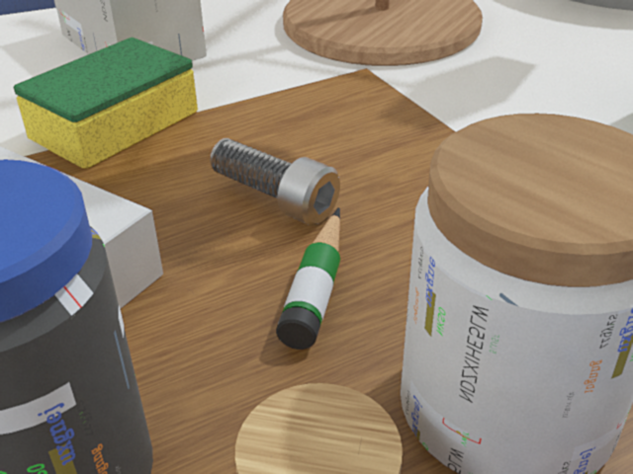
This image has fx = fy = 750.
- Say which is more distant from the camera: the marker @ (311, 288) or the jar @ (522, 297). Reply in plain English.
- Of the marker @ (311, 288) and the jar @ (522, 297), the one farther from the camera is the marker.
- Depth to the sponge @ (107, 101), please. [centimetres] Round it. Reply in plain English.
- From where the picture was taken, the sponge @ (107, 101) is about 41 centimetres away.
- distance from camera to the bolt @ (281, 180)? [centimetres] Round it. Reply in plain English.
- From where the picture was taken, the bolt @ (281, 180) is about 38 centimetres away.
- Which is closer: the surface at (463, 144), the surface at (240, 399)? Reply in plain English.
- Between the surface at (240, 399) and the surface at (463, 144), the nearer to the camera turns out to be the surface at (463, 144).
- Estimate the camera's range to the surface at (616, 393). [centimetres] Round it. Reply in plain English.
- The camera depth at the surface at (616, 393) is 23 centimetres.
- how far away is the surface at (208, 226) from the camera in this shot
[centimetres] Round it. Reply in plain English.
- The range from the camera to the surface at (208, 226) is 38 centimetres.
